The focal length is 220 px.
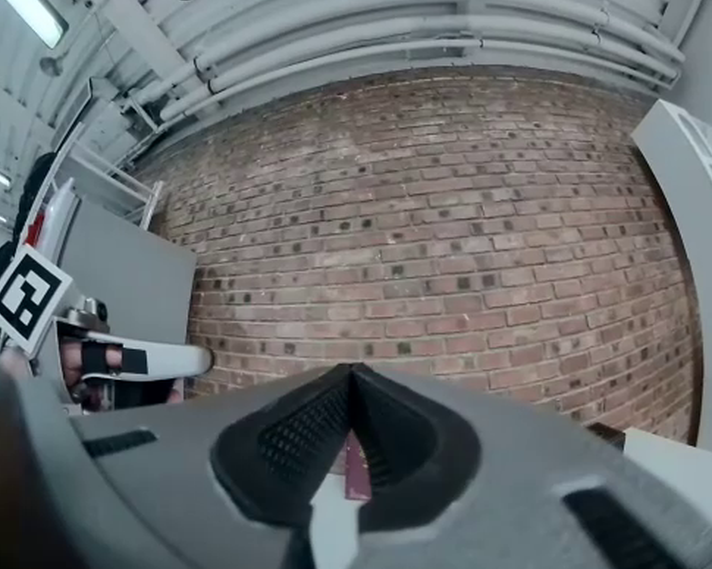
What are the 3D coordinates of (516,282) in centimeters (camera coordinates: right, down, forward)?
(49.4, 0.5, 60.6)

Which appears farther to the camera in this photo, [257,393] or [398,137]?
[398,137]

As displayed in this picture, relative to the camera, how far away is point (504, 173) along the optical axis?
2.209 feet

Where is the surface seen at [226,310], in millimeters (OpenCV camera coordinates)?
(-505, 111, 802)

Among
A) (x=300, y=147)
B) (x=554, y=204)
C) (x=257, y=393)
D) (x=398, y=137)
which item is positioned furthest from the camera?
(x=300, y=147)

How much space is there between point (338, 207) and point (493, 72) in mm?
1201

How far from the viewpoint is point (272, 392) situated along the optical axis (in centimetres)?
8.2

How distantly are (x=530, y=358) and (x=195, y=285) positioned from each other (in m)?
1.280

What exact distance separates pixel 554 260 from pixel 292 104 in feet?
4.808

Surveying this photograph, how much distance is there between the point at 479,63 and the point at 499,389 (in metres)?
1.608

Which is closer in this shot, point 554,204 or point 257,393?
point 257,393

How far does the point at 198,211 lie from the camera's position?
38.07 inches

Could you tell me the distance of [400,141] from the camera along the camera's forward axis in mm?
793

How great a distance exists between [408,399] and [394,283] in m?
0.621

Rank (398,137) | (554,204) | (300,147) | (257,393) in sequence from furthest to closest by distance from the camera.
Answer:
(300,147)
(398,137)
(554,204)
(257,393)

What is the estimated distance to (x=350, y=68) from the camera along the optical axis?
3.194 feet

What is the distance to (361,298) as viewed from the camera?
701mm

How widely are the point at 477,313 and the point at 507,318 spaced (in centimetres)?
9.3

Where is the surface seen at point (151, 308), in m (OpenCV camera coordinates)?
(-0.689, 0.103, 0.597)

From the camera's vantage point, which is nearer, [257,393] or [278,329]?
[257,393]

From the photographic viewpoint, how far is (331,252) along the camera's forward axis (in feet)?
2.477

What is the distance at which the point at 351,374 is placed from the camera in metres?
0.105

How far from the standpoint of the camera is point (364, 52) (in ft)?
2.508
